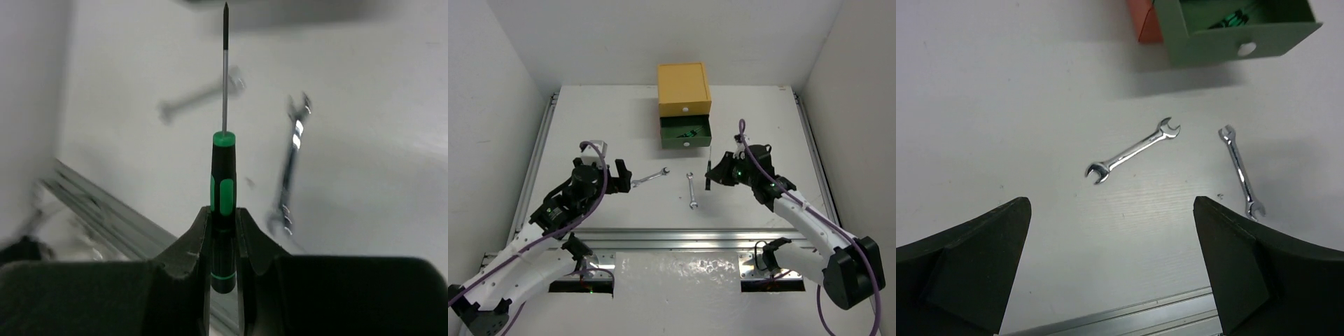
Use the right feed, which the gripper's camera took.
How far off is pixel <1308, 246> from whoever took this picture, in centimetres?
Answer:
It's roughly 7.8 centimetres from the lens.
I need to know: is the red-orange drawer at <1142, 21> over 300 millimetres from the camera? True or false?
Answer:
true
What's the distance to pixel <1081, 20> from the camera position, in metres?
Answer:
Approximately 0.416 metres.
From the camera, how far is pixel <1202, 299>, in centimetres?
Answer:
That's 35.0 centimetres.
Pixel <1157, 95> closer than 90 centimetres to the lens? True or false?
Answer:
true
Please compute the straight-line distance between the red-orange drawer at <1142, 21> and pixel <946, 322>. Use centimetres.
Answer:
roughly 41.4 centimetres
